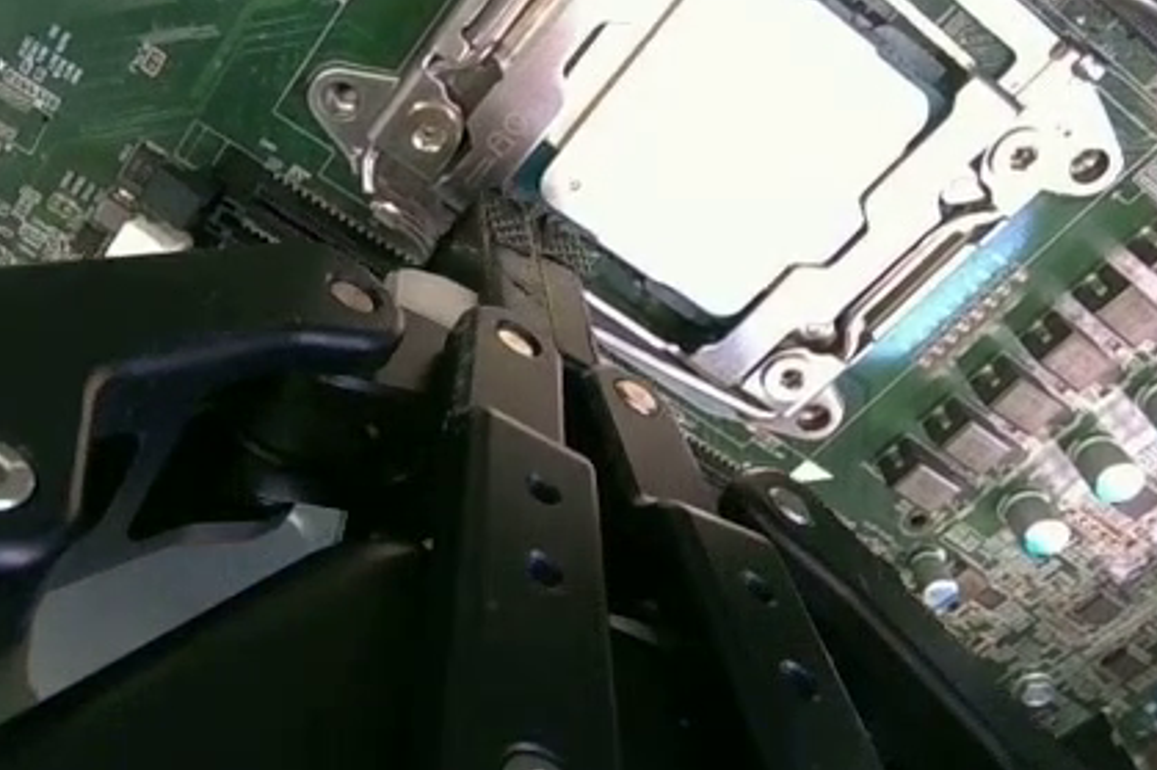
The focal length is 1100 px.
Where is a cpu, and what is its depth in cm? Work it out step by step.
Pixel: (741, 125)
Endpoints: (646, 271), (839, 19)
Size in pixels = √((839 - 646)² + (271 - 19)²) = 317 px
Actual size ≈ 4.3 cm
Depth = focal length · actual size / size in pixels = 1100 · 4.3 / 317 = 14.9 cm
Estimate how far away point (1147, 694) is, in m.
0.214
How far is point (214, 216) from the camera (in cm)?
15.2
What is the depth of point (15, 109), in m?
0.161
